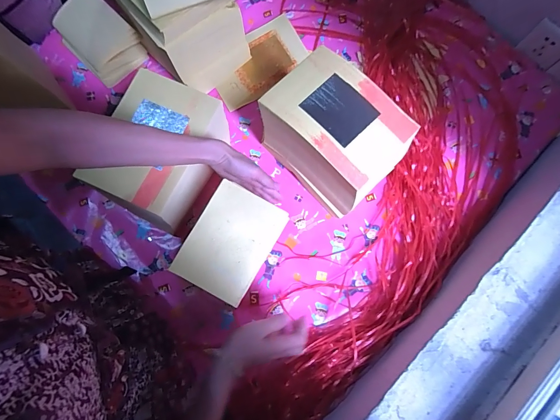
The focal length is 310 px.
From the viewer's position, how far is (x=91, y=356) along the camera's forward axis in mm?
292

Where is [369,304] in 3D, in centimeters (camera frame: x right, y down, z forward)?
(17.3, 18.2, 59.5)

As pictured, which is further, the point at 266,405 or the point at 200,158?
the point at 266,405

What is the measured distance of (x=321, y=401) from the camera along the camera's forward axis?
21.43 inches

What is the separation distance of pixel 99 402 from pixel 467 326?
490mm

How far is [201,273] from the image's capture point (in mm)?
462

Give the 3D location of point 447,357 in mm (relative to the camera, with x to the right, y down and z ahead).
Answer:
(253, 223, 466)

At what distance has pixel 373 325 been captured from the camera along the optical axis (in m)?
0.565

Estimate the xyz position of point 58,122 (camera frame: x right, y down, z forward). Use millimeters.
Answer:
(-236, -93, 328)

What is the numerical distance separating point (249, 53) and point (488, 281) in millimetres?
648

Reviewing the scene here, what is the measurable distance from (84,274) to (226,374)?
26.1cm

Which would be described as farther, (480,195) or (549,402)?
(480,195)

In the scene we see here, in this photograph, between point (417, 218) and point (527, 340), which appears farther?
point (417, 218)

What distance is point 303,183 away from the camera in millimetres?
636

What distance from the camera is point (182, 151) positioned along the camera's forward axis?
45.2cm

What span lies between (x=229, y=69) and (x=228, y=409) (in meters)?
0.673

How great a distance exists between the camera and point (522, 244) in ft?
1.646

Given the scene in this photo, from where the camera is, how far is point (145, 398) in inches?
15.67

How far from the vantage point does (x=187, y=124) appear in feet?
1.791

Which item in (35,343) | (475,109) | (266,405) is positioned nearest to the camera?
(35,343)

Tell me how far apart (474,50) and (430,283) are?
540 millimetres

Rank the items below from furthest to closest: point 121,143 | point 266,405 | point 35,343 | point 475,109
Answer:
point 475,109 > point 266,405 > point 121,143 > point 35,343

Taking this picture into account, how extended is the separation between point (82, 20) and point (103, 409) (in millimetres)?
757
